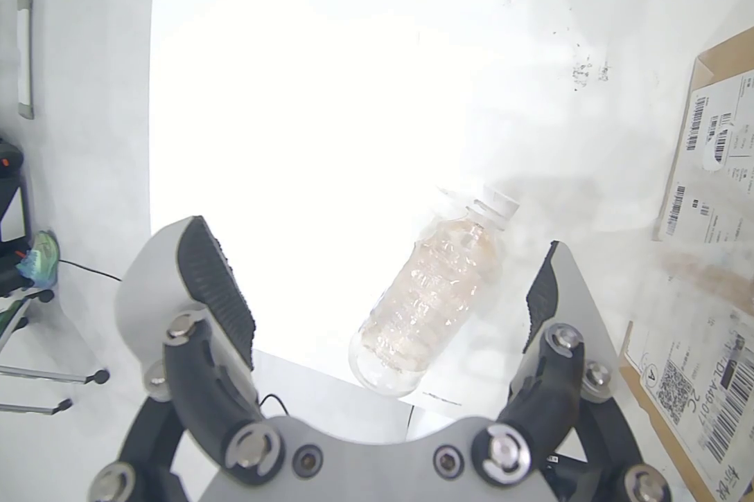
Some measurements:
Q: teleop here, will the bottle fit between the pads at 11 cm open?
A: Yes
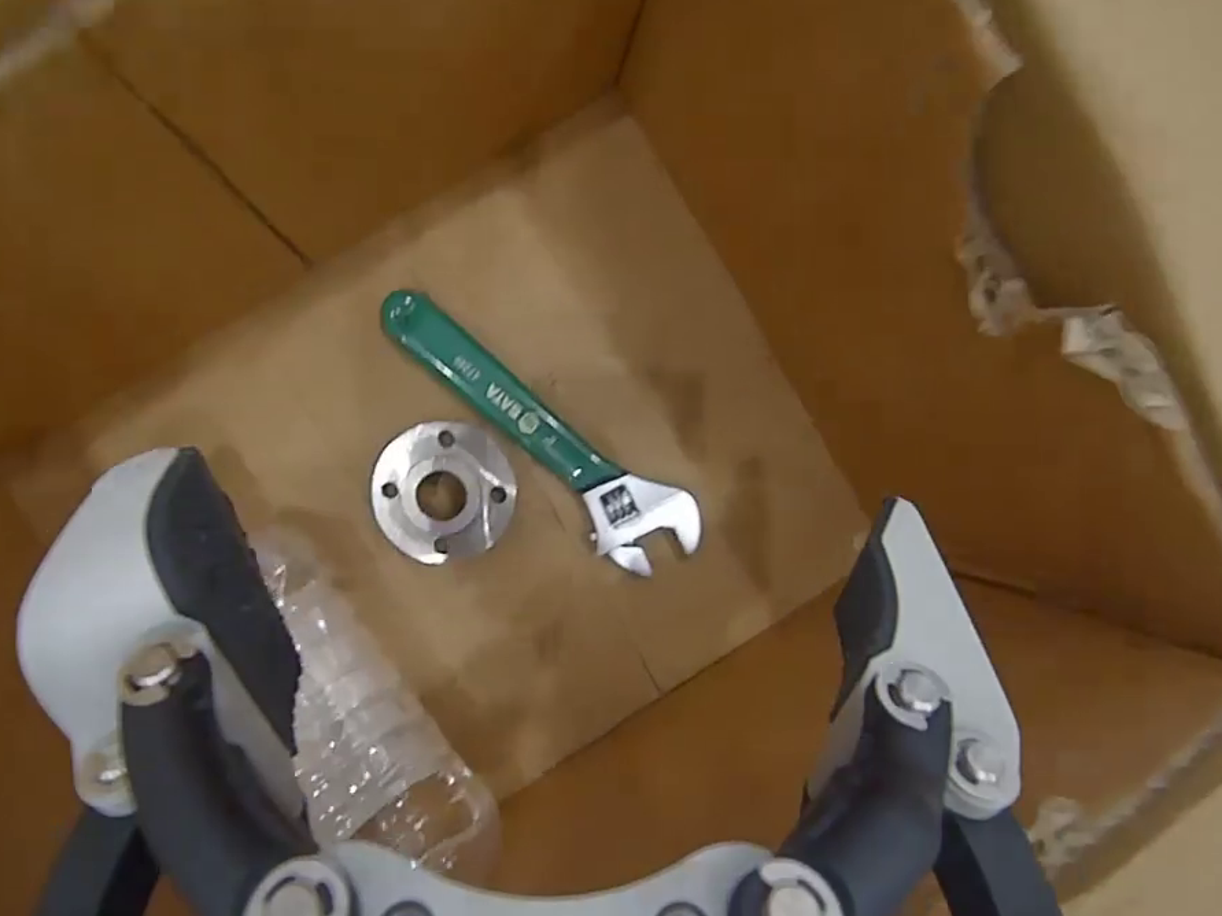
Q: teleop here, will the round metal flange located at (443, 488) fit between the pads at 10 cm open?
A: Yes
